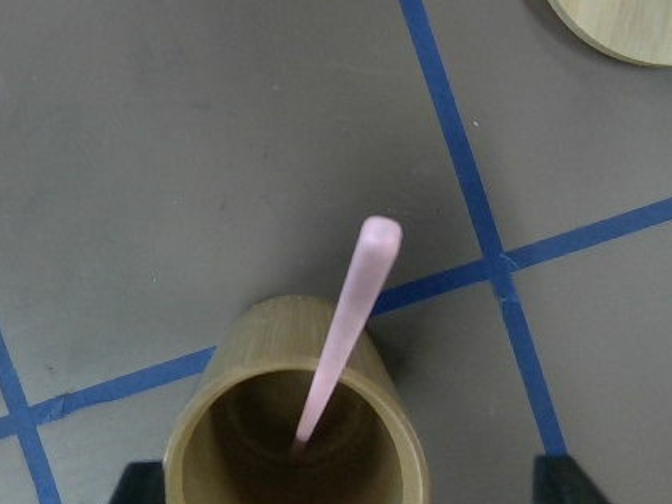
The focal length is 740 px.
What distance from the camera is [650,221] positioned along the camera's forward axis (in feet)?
1.155

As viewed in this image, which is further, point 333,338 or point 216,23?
point 216,23

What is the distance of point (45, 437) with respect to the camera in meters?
0.354

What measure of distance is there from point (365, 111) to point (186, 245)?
10.5 cm

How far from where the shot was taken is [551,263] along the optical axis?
353 mm

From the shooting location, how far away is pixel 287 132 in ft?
1.125

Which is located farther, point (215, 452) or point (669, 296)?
point (669, 296)

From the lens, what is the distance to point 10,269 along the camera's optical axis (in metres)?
0.345

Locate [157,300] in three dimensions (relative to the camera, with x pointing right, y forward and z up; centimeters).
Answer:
(-8.5, 34.9, -2.3)

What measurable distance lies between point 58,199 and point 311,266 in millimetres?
124

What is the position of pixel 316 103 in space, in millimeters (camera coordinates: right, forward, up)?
(-9, 342, 69)

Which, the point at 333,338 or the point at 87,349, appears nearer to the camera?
the point at 333,338

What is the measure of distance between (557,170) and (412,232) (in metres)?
0.073

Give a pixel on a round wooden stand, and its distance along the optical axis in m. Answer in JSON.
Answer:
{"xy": [666, 8], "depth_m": 0.330}

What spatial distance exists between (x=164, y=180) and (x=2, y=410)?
0.136m

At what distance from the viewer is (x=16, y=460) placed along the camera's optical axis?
13.96 inches

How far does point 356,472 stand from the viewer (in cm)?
31.4

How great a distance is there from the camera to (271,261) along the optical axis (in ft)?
1.144

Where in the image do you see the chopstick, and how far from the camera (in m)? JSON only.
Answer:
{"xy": [343, 332], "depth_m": 0.184}
